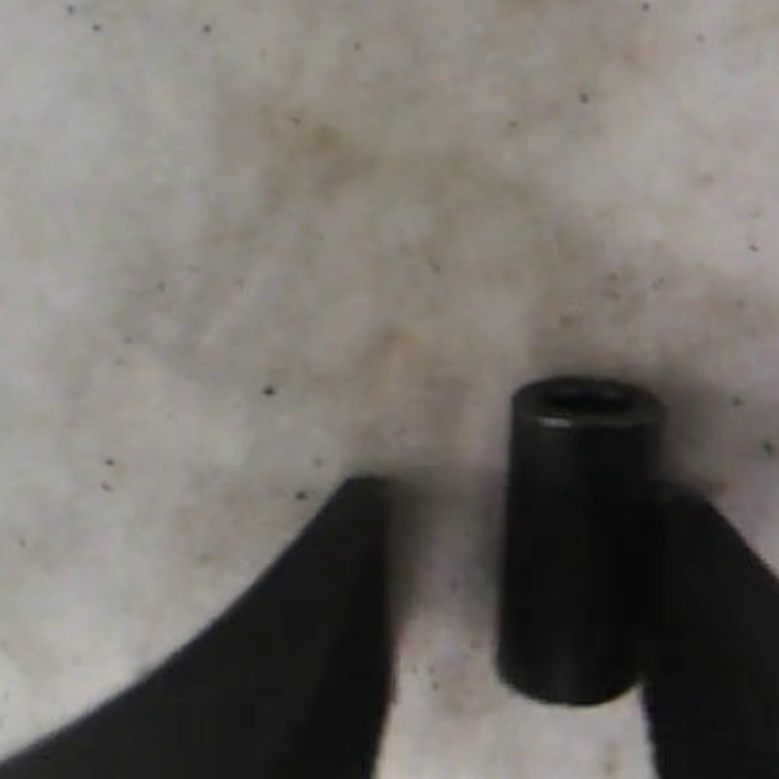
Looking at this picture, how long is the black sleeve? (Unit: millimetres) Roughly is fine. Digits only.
37
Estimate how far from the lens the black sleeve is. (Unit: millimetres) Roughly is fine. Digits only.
106
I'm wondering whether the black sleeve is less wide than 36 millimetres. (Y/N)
Y.
